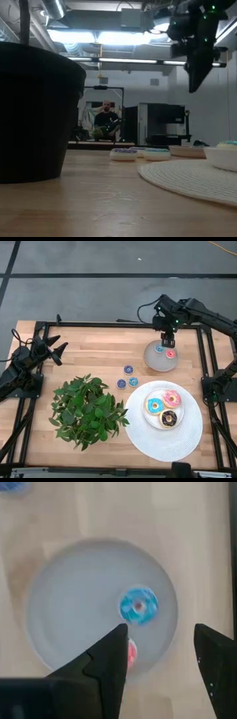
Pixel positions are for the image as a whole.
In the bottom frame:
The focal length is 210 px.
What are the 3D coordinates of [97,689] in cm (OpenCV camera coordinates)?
(-0.6, 2.6, 6.4)

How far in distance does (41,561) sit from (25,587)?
0.036 meters

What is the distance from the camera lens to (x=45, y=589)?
0.265 meters

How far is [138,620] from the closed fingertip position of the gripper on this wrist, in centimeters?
15.7

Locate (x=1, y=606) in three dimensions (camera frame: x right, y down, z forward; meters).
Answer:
(-0.143, 0.008, 0.274)

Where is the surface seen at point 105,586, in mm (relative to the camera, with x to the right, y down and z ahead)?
(-16, -18, 272)

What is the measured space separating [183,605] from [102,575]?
4.53 inches

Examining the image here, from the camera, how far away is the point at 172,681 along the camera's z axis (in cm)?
30.1

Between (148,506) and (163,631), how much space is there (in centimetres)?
15.9

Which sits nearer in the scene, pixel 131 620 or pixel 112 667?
pixel 112 667

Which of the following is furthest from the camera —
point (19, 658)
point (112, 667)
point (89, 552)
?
point (19, 658)

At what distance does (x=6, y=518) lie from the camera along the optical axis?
0.256 meters

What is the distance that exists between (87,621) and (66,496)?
152 millimetres

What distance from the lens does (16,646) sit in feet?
0.934

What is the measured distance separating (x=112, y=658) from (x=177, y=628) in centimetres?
21.6

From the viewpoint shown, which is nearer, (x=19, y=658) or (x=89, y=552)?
(x=89, y=552)

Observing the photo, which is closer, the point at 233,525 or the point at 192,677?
the point at 233,525

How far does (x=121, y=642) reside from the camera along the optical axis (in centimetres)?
9.1

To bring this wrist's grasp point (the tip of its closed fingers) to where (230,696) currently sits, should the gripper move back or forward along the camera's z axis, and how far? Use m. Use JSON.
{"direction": "back", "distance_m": 0.040}

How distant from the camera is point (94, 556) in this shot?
0.263 metres

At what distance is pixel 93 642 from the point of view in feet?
0.928

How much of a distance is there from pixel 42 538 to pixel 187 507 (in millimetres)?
183

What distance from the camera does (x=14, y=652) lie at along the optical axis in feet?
0.940

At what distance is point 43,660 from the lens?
0.885ft

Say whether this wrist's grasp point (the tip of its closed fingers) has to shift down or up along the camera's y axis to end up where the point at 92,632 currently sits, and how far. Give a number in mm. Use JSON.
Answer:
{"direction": "down", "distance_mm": 24}

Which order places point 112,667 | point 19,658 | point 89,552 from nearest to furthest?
point 112,667 → point 89,552 → point 19,658

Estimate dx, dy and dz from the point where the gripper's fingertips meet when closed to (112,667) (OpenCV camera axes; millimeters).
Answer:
(-22, 6, -31)
